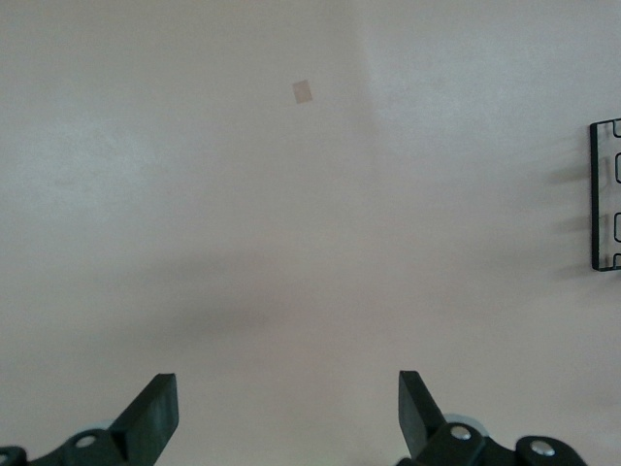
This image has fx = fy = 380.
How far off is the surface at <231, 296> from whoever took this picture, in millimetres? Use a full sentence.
In camera coordinates, the surface at <231, 296> has a depth of 600mm.
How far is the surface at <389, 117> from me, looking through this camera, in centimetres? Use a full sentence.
The surface at <389, 117> has a depth from the camera of 54.8cm.
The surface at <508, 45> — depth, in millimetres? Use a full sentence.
The depth of the surface at <508, 45> is 528mm.
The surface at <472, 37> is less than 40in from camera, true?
Yes.
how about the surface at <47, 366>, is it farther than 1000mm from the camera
No.
